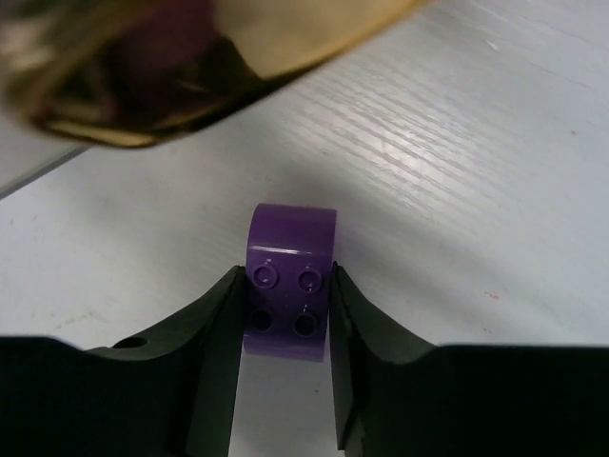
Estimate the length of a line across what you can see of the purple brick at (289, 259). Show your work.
True span ≈ 5.5 cm
Opposite edges: (280, 355), (294, 206)
Span in the image = sqrt((294 - 280)^2 + (355 - 206)^2) = 150 px
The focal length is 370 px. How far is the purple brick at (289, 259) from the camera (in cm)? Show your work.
Depth = focal length * true span / span in the image = 370 * 5.5 / 150 = 13.6 cm
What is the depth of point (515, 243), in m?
0.14
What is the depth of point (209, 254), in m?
0.16
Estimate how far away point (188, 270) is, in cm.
15.9
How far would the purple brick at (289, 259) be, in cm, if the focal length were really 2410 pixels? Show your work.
Depth = focal length * true span / span in the image = 2410 * 5.5 / 150 = 88.4 cm
